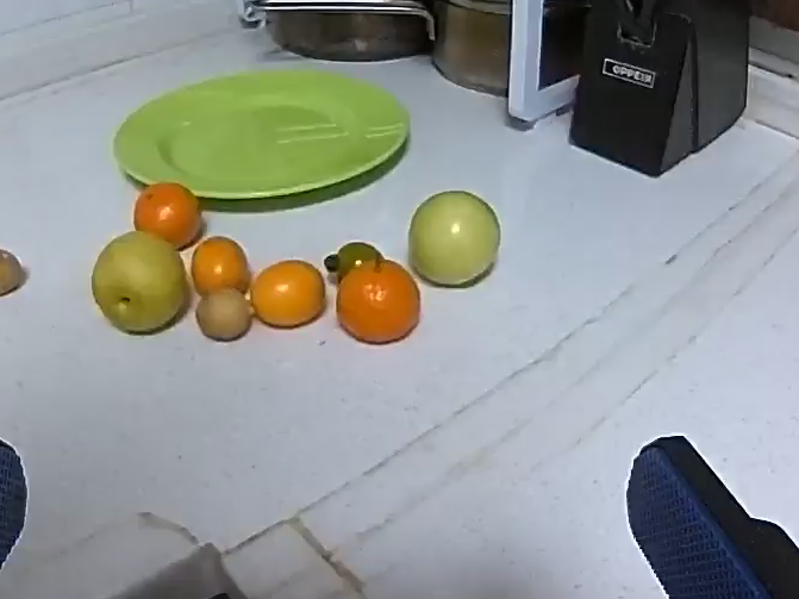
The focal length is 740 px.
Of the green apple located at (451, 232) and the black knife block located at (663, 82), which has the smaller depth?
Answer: the green apple
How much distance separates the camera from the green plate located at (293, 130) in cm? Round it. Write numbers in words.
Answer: fifty-seven centimetres
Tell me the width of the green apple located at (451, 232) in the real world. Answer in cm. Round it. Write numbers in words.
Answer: five centimetres
